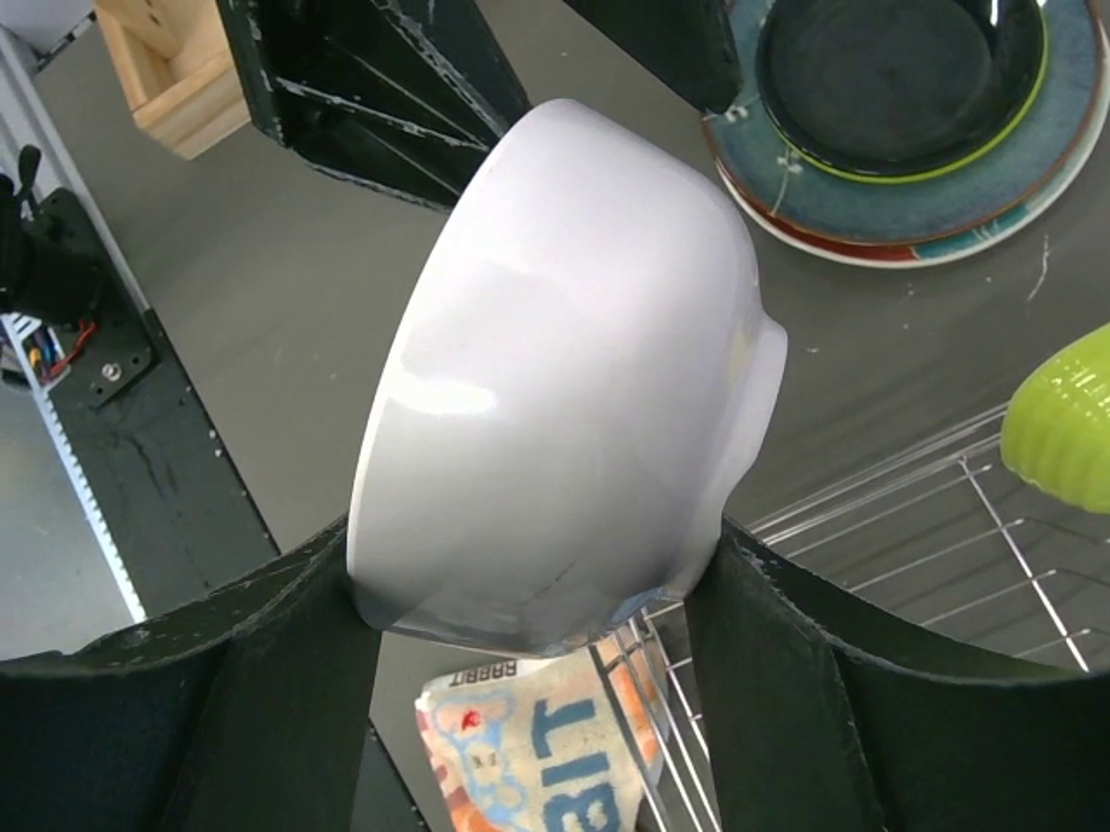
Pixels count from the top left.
Question: If you measured the small white bowl at pixel (573, 408) with a tape, what would you get along its longest side, in mm? Roughly is fine. Digits only.
Answer: 87

Question: So how far away from us is the small white bowl at pixel (573, 408) in this picture, in mm? Roughly is fine. Digits only.
Answer: 92

Question: If you stretched a string from the dish rack at pixel (933, 533) straight to the small white bowl at pixel (573, 408), how long would it be, in mm? Roughly is fine. Digits only.
Answer: 367

